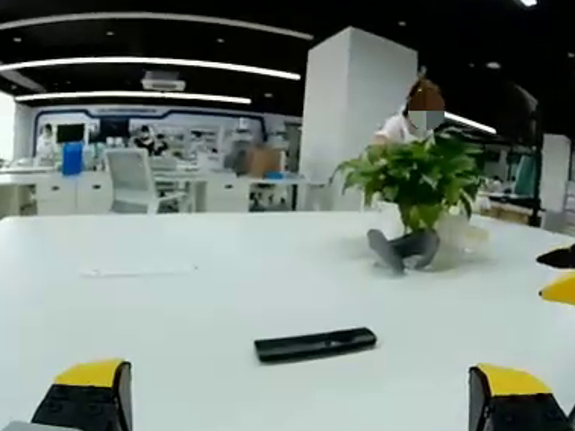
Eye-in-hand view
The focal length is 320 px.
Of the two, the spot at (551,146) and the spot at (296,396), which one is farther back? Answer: the spot at (551,146)
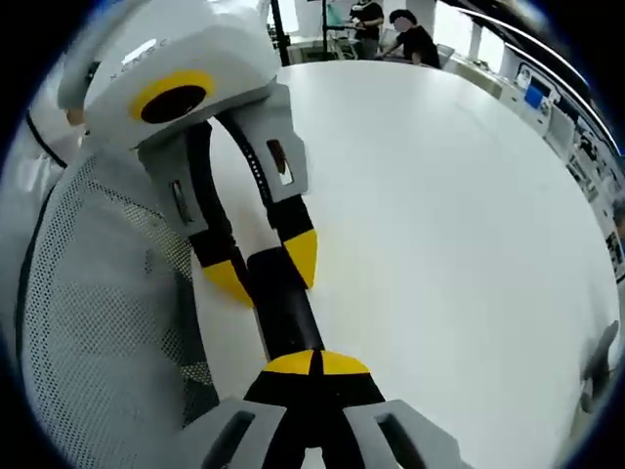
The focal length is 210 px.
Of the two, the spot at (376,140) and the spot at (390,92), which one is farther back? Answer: the spot at (390,92)
